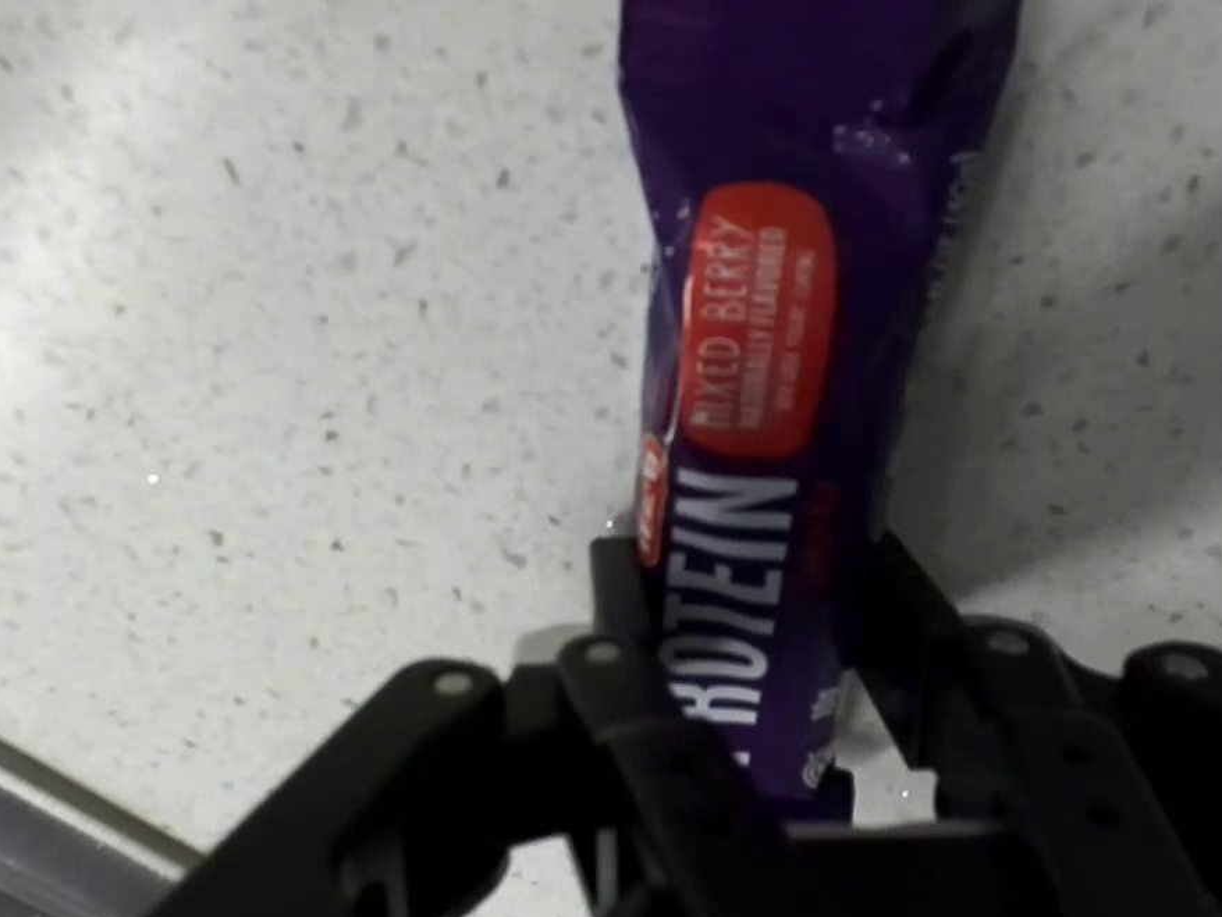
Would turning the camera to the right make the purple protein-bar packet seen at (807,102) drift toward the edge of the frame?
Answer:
No
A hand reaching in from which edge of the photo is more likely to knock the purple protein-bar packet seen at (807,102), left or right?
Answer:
Right
